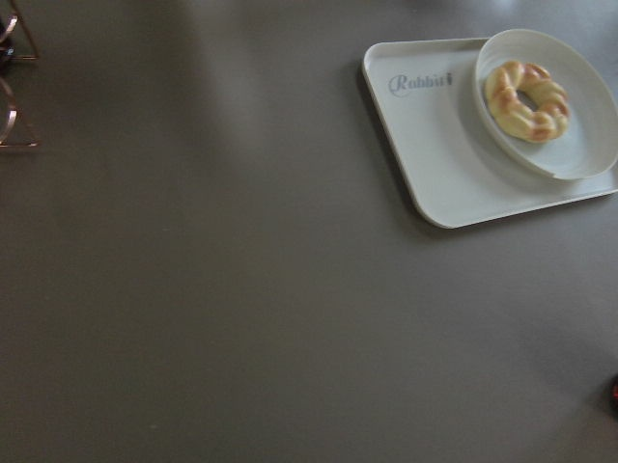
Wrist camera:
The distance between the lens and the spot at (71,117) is 0.39 m.
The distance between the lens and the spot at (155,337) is 0.35 m.
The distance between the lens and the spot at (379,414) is 0.38 m.
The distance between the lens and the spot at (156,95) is 0.42 m.
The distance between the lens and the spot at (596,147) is 0.53 m.
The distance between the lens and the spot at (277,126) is 0.44 m.
